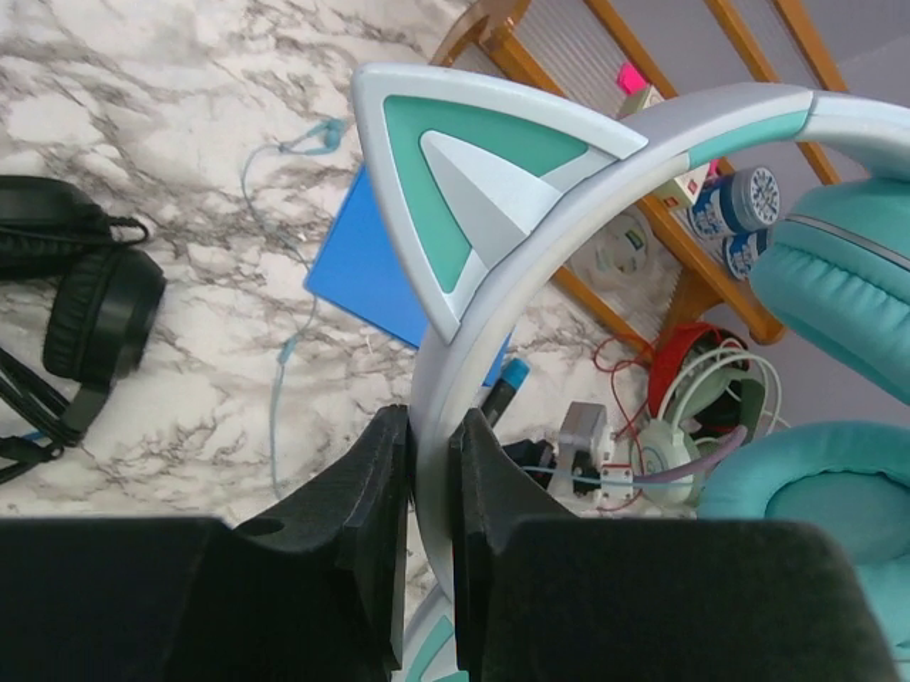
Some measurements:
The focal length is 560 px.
In a mirror-image copy of this photo, is the cat ear to the right or left of the black headphones at x=54, y=230? left
Which side of the black headphones at x=54, y=230, left or right in the camera view, faces away from the cat ear? left
Using a depth slice that isolates whichever of the cat ear and the black headphones at x=54, y=230 is nearer, would the slice exclude the black headphones at x=54, y=230? yes
